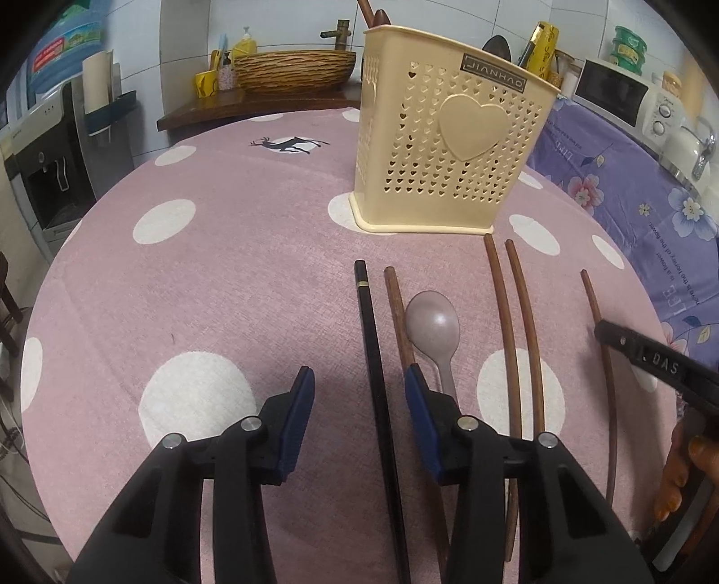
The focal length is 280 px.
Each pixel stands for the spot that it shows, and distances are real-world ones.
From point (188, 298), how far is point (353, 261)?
11.5 centimetres

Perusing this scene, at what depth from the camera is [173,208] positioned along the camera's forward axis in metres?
0.212

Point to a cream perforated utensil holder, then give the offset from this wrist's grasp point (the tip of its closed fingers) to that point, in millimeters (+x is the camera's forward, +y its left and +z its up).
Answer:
(450, 148), offset (29, -61, 138)

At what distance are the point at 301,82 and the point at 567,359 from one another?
81.4 cm

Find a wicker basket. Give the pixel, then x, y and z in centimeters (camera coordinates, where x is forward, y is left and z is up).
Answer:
[295, 70], at (51.9, 17.1, 60.7)

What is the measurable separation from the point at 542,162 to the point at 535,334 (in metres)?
0.921

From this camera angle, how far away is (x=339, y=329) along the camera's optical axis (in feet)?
0.505

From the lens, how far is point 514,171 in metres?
0.181

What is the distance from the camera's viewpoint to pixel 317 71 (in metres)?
0.542

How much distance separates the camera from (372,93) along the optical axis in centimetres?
13.8

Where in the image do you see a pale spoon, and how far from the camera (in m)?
[434, 328], 0.146 m

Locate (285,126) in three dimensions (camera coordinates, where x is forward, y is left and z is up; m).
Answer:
(0.375, 0.123, 0.286)

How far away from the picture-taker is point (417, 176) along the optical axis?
0.180 m

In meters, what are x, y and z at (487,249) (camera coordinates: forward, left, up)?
(0.214, -0.109, 0.044)

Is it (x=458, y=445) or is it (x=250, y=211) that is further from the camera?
(x=250, y=211)

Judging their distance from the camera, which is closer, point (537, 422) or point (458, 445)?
point (458, 445)

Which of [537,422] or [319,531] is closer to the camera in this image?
[319,531]

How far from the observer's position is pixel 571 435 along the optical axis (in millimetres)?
120

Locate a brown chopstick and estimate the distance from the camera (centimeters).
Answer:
(398, 310), 16.1 centimeters

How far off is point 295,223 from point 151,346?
0.141m

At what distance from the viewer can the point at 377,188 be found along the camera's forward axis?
18.4cm

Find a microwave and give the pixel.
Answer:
(625, 97)

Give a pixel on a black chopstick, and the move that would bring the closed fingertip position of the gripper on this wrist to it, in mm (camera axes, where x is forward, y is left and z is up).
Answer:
[375,360], offset (11, -8, 4)
